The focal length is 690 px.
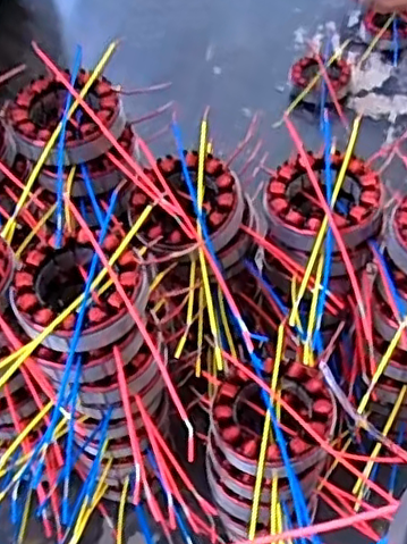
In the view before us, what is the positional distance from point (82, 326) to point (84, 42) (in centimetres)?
87.1

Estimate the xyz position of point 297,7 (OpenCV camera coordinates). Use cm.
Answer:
(15.1, -42.1, 114.7)

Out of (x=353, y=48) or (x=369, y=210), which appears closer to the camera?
(x=369, y=210)

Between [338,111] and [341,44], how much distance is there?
0.539ft

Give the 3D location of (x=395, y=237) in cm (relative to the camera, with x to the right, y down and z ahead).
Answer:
(13.3, -2.3, 48.2)

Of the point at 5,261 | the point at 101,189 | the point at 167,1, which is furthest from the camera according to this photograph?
the point at 167,1

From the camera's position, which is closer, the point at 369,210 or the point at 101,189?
the point at 369,210

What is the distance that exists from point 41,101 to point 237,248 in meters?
0.198

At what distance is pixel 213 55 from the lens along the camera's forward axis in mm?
1084

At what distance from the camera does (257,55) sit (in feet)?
3.565

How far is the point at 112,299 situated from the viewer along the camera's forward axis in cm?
43.6

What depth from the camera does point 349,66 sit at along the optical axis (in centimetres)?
101.7

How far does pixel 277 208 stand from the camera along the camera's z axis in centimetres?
52.1

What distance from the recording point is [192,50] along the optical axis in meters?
1.094

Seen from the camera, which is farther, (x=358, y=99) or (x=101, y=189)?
(x=358, y=99)

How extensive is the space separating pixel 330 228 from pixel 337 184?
59mm

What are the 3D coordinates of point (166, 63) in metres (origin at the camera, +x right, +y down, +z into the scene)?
(-0.058, -0.319, 1.093)

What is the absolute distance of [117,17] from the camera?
1.190 metres

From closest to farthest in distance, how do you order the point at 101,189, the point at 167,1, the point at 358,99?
the point at 101,189, the point at 358,99, the point at 167,1

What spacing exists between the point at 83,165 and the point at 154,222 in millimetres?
71

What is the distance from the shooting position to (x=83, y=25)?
1.207 m

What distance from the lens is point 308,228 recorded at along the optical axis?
1.658ft

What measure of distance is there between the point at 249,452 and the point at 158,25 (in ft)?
2.815
